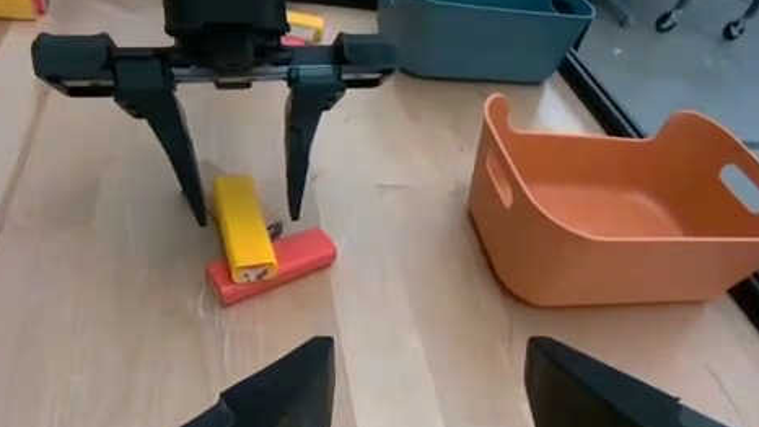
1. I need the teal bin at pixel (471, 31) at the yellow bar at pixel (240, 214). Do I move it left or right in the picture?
Left
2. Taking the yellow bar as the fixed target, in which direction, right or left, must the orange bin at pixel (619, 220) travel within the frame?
Left
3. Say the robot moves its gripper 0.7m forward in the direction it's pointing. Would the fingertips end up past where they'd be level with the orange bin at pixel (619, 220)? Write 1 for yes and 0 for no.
1
